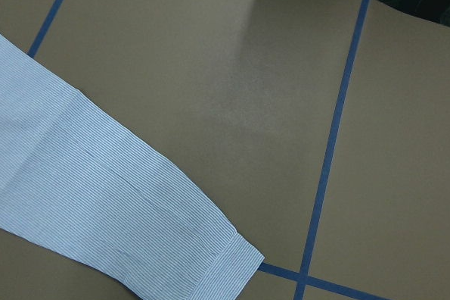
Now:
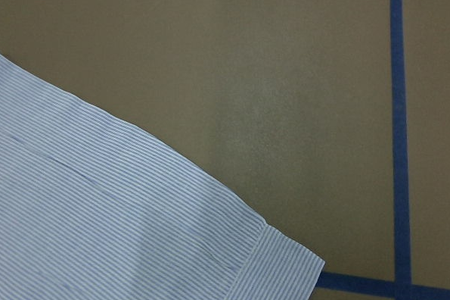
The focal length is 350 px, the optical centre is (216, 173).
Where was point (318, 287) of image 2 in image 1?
[258, 270]
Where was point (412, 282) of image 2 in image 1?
[308, 274]
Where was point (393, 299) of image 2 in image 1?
[296, 282]
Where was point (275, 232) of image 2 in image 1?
[240, 237]
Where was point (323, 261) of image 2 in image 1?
[263, 257]
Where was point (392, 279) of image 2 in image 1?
[298, 271]
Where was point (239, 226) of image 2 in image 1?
[221, 230]
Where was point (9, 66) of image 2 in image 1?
[85, 100]
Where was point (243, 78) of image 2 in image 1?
[237, 137]
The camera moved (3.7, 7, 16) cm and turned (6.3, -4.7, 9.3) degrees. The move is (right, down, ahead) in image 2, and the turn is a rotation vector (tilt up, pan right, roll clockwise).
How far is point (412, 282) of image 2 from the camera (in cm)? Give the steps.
In image 1: (308, 274)
Lens distortion: small
With the camera's turn undone = (308, 274) rotated by (-6.3, 4.7, -9.3) degrees = (363, 301)
Shift in x = 363 − 412 = -49 px
Pixels from centre = 363 − 216 = 147 px
Depth = (focal length × move right − pixels from centre × move ahead) ÷ shift = (350 × 3.7 − 147 × 16) ÷ (-49) = (1295 − 2352) ÷ (-49) = -1057 ÷ (-49) = 21.6 cm
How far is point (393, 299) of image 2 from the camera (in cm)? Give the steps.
In image 1: (296, 282)
Lens distortion: small
With the camera's turn undone = (296, 282) rotated by (-6.3, 4.7, -9.3) degrees = (352, 311)
Shift in x = 352 − 393 = -41 px
Pixels from centre = 352 − 216 = 136 px
Depth = (focal length × move right − pixels from centre × move ahead) ÷ shift = (350 × 3.7 − 136 × 16) ÷ (-41) = (1295 − 2176) ÷ (-41) = -881 ÷ (-41) = 21.5 cm
